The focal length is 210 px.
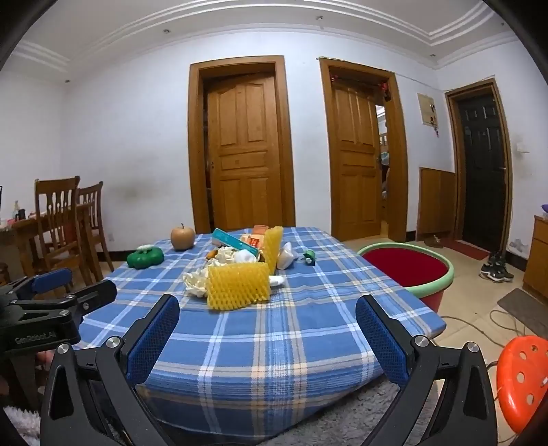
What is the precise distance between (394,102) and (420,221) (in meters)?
1.424

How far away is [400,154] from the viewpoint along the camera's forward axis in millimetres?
1899

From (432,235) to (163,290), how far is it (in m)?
2.865

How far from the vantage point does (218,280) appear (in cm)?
25.9

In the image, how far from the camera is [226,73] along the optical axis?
69.17 inches

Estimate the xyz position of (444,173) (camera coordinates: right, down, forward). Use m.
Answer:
(2.182, -0.761, 1.882)

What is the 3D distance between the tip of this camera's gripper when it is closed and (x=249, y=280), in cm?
14.5

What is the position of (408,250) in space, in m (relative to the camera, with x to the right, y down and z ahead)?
(0.365, 0.041, 0.468)

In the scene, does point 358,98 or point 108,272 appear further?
point 358,98

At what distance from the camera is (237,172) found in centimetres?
217.4

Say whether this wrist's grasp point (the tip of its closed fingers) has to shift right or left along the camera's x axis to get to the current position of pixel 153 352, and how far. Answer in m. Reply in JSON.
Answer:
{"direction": "left", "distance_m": 0.052}

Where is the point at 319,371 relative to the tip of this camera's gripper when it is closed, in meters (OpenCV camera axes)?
(0.044, 0.086, 0.028)

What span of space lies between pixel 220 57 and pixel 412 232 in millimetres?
2881

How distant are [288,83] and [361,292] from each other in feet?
6.837

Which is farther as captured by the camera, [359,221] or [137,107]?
[359,221]

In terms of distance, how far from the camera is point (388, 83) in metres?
1.686

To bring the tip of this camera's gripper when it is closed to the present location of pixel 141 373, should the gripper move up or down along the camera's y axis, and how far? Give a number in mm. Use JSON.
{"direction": "down", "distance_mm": 18}

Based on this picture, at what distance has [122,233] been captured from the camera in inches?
76.72

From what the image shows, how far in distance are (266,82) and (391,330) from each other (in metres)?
2.453

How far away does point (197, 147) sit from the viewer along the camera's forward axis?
1830mm

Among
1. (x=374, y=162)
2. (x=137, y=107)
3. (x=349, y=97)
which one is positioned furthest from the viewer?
(x=374, y=162)

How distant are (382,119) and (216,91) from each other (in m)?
2.136

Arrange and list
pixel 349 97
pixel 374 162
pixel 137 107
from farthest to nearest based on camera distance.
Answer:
pixel 374 162 > pixel 349 97 > pixel 137 107

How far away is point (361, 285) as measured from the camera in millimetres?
300

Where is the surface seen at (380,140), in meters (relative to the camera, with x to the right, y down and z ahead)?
(1.419, -1.212, 2.251)

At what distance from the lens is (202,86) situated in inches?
69.42

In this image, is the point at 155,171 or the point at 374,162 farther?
the point at 374,162
